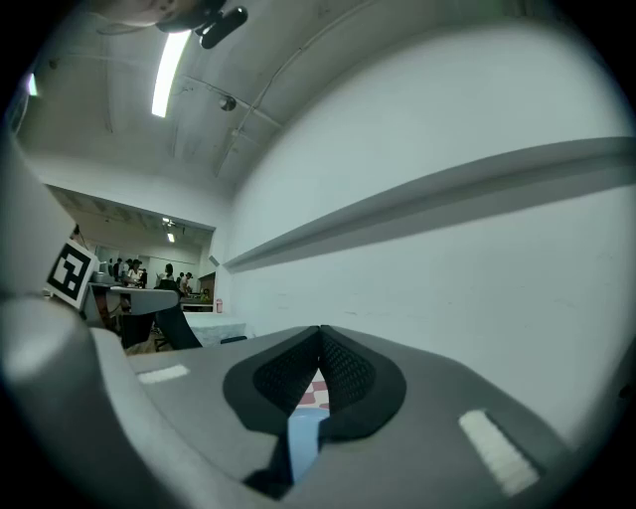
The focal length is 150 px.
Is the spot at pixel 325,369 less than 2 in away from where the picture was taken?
No.

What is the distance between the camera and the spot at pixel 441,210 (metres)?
0.507 m.

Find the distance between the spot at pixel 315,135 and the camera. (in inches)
38.4 in.

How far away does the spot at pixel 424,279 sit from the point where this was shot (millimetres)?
518 mm.

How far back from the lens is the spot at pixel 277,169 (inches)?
51.3 in.

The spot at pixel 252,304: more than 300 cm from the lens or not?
No.

